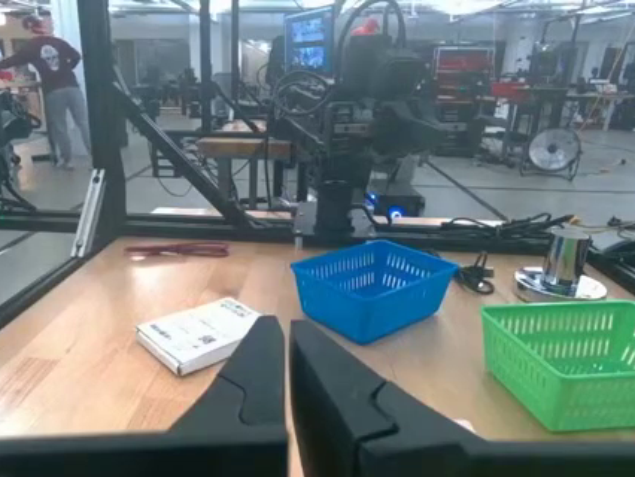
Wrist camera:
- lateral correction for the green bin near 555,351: right
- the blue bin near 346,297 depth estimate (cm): 46.4
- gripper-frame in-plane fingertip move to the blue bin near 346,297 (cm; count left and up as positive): [-7.5, -13.7]
